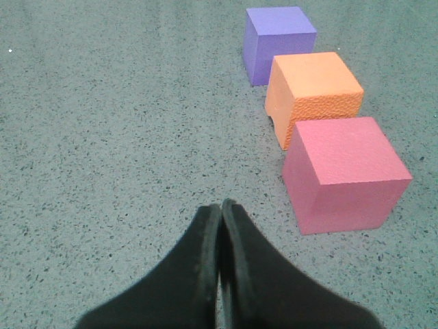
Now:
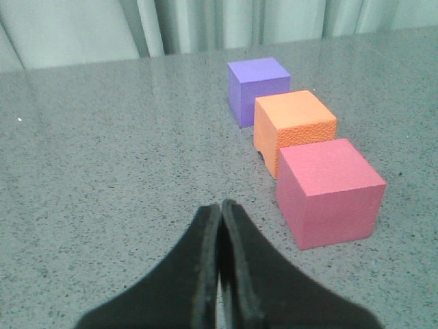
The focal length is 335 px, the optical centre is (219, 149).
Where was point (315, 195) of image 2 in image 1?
[330, 183]
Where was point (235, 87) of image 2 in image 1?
[252, 39]
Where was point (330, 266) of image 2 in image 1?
[332, 256]
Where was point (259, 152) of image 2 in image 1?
[269, 117]
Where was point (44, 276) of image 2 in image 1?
[25, 234]
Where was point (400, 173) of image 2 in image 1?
[422, 158]
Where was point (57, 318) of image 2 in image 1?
[36, 282]
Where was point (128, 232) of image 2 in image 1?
[118, 194]
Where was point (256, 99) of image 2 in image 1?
[275, 57]
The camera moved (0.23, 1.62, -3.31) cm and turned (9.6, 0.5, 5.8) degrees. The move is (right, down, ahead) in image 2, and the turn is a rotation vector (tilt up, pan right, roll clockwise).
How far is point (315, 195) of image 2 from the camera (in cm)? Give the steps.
Match in image 1: (330, 183)
Lens distortion: small
Without the rotation = (330, 183) rotated by (-9.6, -0.5, -5.8) degrees = (336, 229)
Shift in y = 229 - 195 = 34 px
Pixels from centre = 229 - 149 = 80 px
Depth = (focal length * move down - pixels from centre * move ahead) / shift = (335 * 1.62 - 80 * (-3.31)) / 34 = (542.7 - (-264.8)) / 34 = 807.5 / 34 = 23.8 cm
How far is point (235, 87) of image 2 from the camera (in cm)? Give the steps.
Match in image 1: (252, 39)
Lens distortion: small
Without the rotation = (252, 39) rotated by (-9.6, -0.5, -5.8) degrees = (240, 96)
Shift in y = 96 - 87 = 9 px, too small to triangulate
Estimated depth: about 40.6 cm
